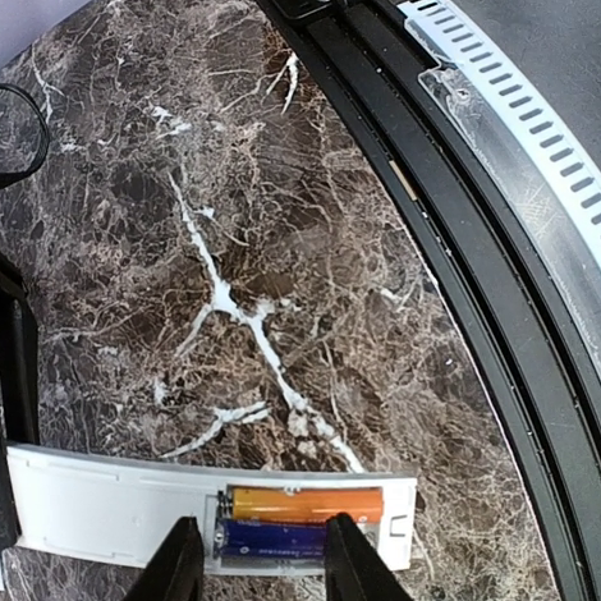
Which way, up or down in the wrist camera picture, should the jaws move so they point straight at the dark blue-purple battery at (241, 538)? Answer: Shift down, then it points at the dark blue-purple battery at (241, 538).
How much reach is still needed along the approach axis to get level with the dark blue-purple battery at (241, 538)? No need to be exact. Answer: That'd be 6 mm.
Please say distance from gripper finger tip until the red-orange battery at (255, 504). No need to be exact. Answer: Approximately 17 mm.
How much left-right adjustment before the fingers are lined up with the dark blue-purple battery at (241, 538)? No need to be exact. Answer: It's 6 mm left.
